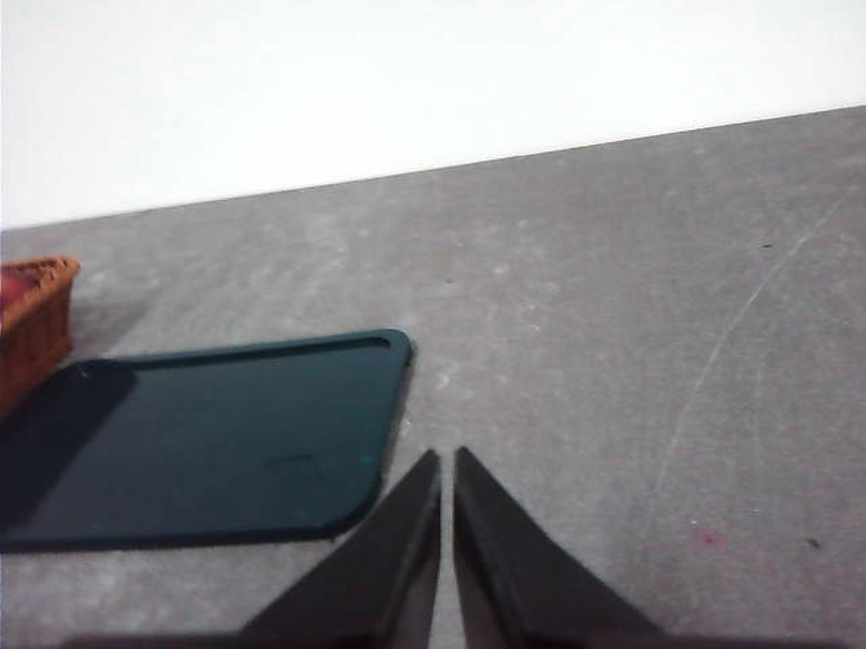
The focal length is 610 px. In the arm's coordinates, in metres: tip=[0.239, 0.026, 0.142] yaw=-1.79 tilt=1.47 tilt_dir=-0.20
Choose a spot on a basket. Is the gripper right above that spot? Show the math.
Basket: pixel (34, 323)
Where the gripper would land: below the picture
Error right in the picture ≈ -0.306 m
Error up in the picture ≈ 0.287 m
Picture right, in the arm's axes = (cos(yaw), sin(yaw)) = (cos(-1.79), sin(-1.79)) = (-0.217, -0.976)
Picture up, in the arm's axes = (-sin(yaw), cos(yaw)) = (0.976, -0.217)
Move = error right × picture right + error up × picture up = -0.306 × (-0.217, -0.976) + 0.287 × (0.976, -0.217) = (0.347, 0.236) m
New position = tip + move = (0.239, 0.026) + (0.347, 0.236) = (0.586, 0.262) m
Length of the move = √(0.347² + 0.236²) = 0.420 m
Lined up (within 0.02 m)? 0.420 ≥ 0.02, so no
